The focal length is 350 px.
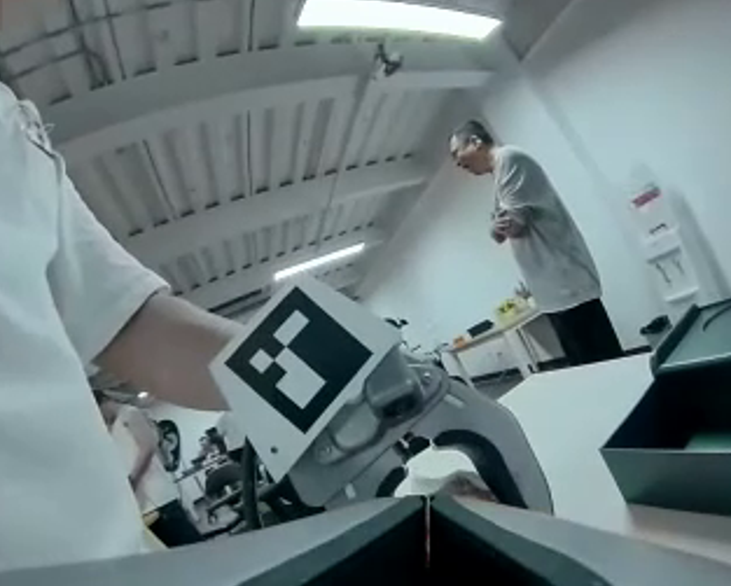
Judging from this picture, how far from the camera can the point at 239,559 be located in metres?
0.064

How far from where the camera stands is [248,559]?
6.5cm

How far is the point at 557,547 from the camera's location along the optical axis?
6.0cm

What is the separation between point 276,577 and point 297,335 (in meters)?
0.120

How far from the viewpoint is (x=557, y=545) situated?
61mm

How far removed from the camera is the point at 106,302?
1.012 ft

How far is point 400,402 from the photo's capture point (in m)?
0.166

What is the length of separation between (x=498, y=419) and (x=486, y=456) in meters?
0.023

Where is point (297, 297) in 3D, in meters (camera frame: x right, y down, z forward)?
(-0.034, 0.002, 0.179)

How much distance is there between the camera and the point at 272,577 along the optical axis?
57 mm

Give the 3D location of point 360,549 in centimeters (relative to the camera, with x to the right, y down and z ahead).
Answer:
(-0.3, 5.9, 7.0)

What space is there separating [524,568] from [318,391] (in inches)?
4.74

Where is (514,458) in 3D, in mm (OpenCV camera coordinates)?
(83, 94, 174)

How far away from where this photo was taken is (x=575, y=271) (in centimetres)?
150.1

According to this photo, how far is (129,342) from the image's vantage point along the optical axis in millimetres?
307
